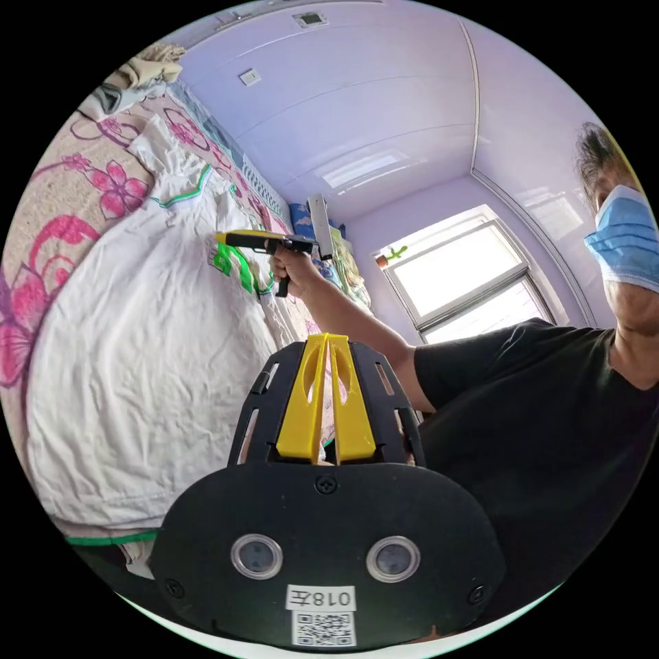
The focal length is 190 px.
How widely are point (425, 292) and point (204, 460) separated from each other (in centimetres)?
208.4

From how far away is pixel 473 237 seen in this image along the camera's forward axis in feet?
5.573

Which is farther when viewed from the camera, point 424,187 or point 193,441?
point 424,187

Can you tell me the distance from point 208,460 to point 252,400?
0.185 metres

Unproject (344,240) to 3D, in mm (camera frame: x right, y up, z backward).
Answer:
(128, 997, -1867)

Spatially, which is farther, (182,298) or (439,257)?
(439,257)

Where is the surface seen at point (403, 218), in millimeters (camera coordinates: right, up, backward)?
(843, 1389, -1944)

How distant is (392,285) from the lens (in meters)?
1.920

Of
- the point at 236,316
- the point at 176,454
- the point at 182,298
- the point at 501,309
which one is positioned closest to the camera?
the point at 176,454

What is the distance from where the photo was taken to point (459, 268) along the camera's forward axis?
5.667ft

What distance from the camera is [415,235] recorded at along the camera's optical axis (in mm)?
1890

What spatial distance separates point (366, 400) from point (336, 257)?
149.9 centimetres

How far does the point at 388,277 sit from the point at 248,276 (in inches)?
69.69

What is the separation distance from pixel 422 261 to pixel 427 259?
62mm

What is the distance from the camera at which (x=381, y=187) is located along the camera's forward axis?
1.805m

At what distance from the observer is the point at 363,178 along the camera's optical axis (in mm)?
1639

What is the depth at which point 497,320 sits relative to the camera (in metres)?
1.605

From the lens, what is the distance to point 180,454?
139 mm

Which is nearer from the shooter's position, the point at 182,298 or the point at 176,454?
the point at 176,454

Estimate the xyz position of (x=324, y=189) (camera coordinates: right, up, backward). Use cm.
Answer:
(-7.9, 151.5, -165.1)

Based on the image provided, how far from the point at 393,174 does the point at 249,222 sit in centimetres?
201.5

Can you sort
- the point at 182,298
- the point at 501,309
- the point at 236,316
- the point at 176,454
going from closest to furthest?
1. the point at 176,454
2. the point at 182,298
3. the point at 236,316
4. the point at 501,309

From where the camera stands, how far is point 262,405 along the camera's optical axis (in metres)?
0.076
